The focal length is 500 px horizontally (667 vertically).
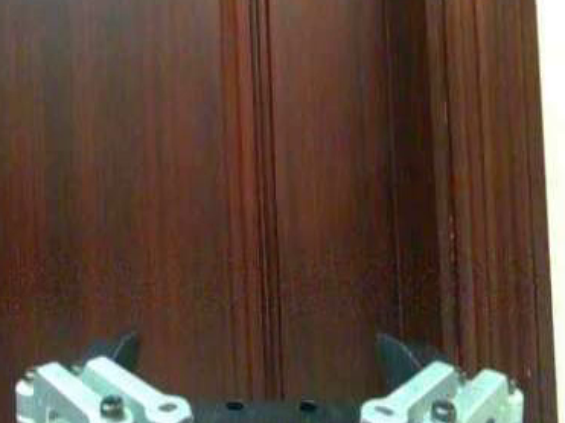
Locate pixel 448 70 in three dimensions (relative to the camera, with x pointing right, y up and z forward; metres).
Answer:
(0.123, 0.080, 0.380)

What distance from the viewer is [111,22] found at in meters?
0.447

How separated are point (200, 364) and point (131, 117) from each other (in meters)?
0.186

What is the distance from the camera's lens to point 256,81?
463 millimetres

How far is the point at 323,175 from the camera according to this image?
1.541 feet

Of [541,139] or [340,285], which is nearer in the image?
[541,139]

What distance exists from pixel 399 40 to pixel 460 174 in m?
0.113

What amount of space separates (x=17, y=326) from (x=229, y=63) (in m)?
0.274

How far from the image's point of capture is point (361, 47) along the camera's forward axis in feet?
1.540

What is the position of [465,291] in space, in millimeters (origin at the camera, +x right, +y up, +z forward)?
(134, -44, 381)

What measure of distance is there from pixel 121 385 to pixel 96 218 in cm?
33.5

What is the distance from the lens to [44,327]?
0.448 metres

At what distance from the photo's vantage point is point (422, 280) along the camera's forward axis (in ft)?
1.374

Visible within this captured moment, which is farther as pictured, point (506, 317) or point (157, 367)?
point (157, 367)

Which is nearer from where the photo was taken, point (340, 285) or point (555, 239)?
point (555, 239)

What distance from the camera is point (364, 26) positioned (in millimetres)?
469

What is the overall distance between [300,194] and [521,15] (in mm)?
208

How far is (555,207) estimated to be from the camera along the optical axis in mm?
394

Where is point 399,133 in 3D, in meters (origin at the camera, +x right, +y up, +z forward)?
(0.103, 0.053, 0.448)

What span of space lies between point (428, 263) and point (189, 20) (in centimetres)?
26.7

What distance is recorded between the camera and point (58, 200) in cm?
44.6
